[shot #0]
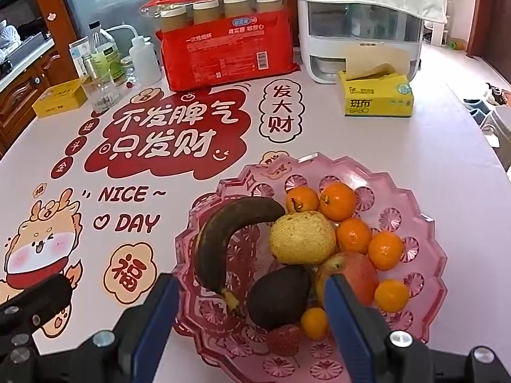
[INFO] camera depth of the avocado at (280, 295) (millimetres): 274
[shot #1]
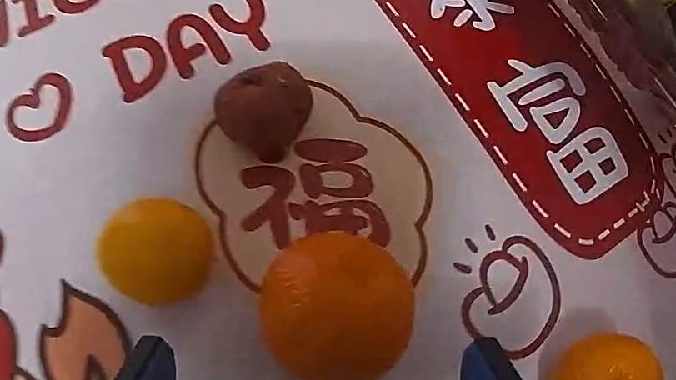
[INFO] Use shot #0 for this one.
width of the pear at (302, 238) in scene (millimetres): 70
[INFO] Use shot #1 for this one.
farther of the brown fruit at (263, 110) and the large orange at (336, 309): brown fruit
